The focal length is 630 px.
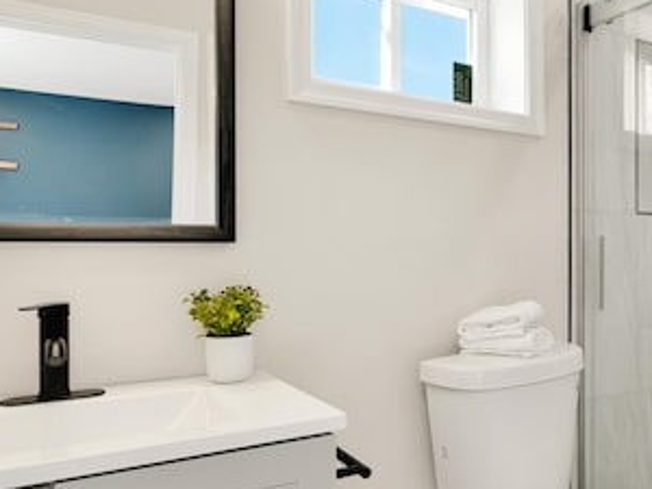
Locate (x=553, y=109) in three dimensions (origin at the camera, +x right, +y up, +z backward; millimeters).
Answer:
(715, 425, -1900)

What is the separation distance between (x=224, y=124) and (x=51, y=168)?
1.12 ft

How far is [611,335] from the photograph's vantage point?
6.05 ft

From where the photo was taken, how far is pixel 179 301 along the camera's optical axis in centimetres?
148

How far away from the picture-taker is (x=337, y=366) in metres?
1.61

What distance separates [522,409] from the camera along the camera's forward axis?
1.53 metres

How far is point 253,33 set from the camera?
1554 mm

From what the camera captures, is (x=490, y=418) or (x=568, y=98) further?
(x=568, y=98)

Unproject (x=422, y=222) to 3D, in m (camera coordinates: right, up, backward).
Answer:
(0.27, 0.06, -1.71)

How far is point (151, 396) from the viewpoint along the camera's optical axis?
52.4 inches

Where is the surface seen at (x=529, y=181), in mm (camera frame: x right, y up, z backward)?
(623, 194, -1857)

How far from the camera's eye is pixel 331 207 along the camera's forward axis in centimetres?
162

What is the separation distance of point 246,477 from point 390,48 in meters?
1.27

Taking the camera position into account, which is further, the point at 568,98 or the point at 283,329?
the point at 568,98

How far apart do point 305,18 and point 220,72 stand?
0.26m

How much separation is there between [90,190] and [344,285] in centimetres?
59

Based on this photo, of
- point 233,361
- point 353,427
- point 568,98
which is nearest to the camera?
point 233,361

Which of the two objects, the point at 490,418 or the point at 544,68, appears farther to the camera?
the point at 544,68

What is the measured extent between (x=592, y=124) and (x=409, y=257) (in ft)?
2.56

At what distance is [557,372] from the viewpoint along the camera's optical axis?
1553 mm

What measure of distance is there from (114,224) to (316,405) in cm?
59

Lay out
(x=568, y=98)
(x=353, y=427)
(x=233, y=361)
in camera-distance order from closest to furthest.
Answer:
(x=233, y=361), (x=353, y=427), (x=568, y=98)

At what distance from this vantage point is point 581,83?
6.36 ft
